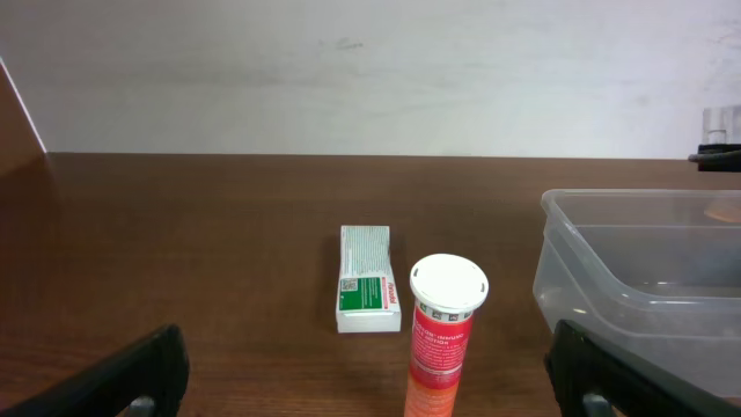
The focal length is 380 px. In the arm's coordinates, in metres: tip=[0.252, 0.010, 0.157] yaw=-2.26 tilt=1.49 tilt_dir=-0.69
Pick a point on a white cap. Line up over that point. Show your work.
White cap: at (448, 279)
Going straight down, the gripper lands: below the image
Error right in the image ≈ 0.035 m
Error up in the image ≈ 0.060 m
Image right, in the arm's axes = (cos(yaw), sin(yaw)) = (cos(-2.26), sin(-2.26)) = (-0.636, -0.772)
Image up, in the arm's axes = (-sin(yaw), cos(yaw)) = (0.772, -0.636)
Move = error right × image right + error up × image up = 0.035 × (-0.636, -0.772) + 0.060 × (0.772, -0.636) = (0.024, -0.065) m
Target = tip + move = (0.252, 0.010) + (0.024, -0.065) = (0.276, -0.055) m
Length of the move = √(0.024² + (-0.065)²) = 0.069 m
Lined up before moving (within 0.02 m)? 0.069 ≥ 0.02, so no
